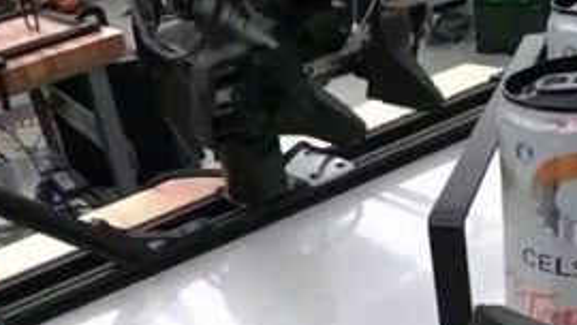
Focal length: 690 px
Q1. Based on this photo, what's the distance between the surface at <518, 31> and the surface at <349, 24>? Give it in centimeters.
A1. 322.8 cm.

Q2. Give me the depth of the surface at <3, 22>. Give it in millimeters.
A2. 2131 mm.

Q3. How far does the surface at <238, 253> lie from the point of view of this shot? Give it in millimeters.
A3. 590 mm.

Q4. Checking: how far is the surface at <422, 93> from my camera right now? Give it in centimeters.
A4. 48.1 cm.

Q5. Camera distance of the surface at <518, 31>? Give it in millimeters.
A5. 3501 mm.

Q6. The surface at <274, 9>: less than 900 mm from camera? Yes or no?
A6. Yes.

